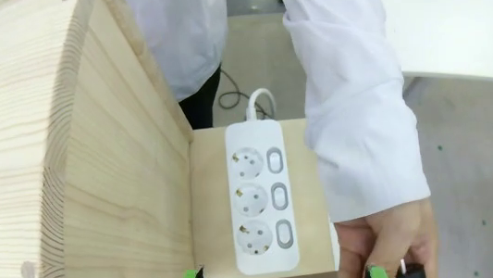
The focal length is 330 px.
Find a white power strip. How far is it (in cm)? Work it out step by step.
Pixel: (262, 210)
Edge pixels: (251, 120), (269, 272)
Span in the image = sqrt((269 - 251)^2 + (272 - 120)^2) = 153 px
Actual span ≈ 17.4 cm
Depth = focal length * actual span / span in the image = 330 * 17.4 / 153 = 37.5 cm
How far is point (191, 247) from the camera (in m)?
0.38
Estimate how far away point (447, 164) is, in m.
1.42
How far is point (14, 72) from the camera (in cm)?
12.3
